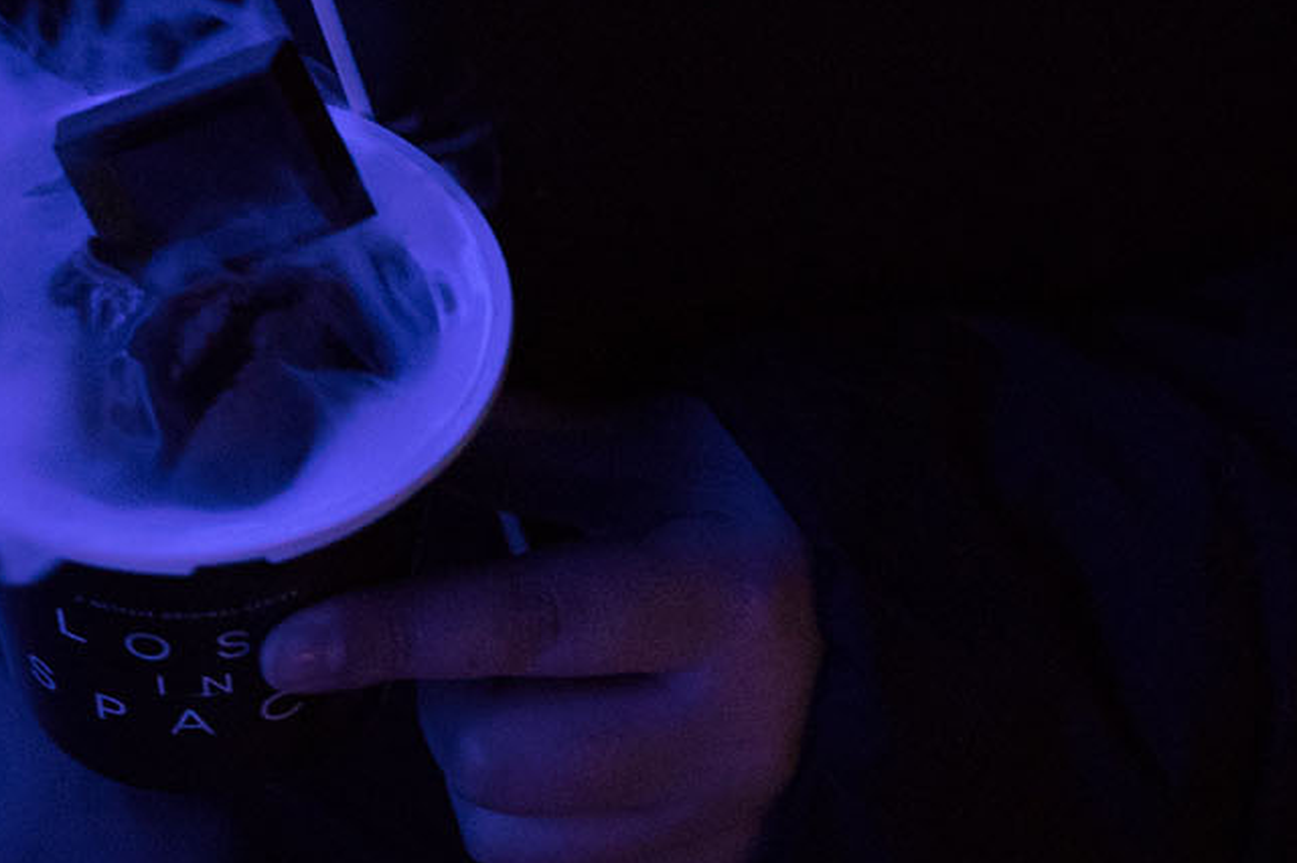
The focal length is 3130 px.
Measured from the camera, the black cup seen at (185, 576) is 45 cm away.
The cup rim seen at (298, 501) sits 45 cm from the camera.
